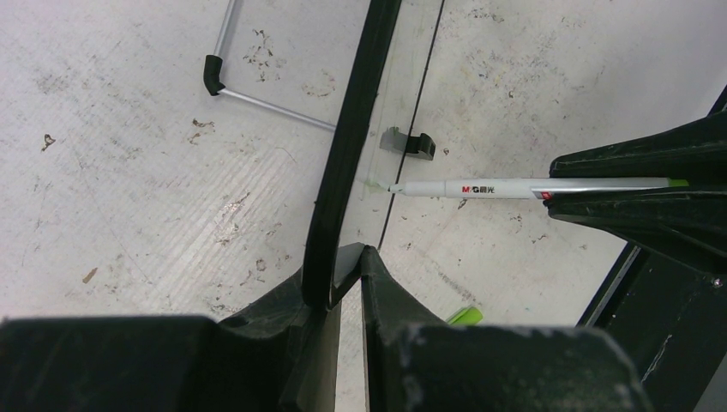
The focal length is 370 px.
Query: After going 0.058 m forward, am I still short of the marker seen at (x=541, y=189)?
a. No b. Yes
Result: a.
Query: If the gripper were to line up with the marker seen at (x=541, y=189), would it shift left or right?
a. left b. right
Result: b.
